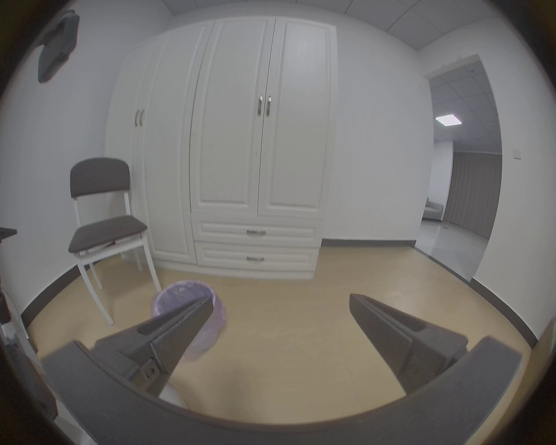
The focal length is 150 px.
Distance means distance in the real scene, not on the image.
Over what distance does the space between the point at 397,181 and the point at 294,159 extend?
1.393 metres

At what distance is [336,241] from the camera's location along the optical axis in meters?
1.581

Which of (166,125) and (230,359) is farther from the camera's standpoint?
(166,125)

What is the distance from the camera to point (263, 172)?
2.542 feet

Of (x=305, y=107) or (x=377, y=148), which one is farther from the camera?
(x=377, y=148)

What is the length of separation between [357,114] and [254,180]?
4.181ft

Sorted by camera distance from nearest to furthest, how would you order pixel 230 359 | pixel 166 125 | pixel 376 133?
pixel 230 359 < pixel 166 125 < pixel 376 133

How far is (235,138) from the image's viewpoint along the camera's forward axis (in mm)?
710

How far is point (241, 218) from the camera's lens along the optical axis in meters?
0.840

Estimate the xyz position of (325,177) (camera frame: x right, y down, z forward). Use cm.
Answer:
(26.4, -25.4, 79.9)

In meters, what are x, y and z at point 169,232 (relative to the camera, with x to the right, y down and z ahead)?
(-0.704, 0.057, 0.845)

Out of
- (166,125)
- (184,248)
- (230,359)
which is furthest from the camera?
(184,248)

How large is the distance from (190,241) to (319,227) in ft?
2.642

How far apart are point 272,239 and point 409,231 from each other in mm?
1884

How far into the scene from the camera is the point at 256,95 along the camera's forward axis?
2.103ft

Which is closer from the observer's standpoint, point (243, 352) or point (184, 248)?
point (243, 352)

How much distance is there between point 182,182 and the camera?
75.8 centimetres

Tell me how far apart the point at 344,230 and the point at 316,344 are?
3.933 feet

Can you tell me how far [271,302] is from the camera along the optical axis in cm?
79.5

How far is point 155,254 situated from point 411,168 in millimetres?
2631

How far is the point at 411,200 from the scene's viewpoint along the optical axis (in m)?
1.449

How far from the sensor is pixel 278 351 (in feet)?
1.691

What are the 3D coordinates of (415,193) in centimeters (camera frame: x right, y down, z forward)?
(169.5, -36.1, 142.7)
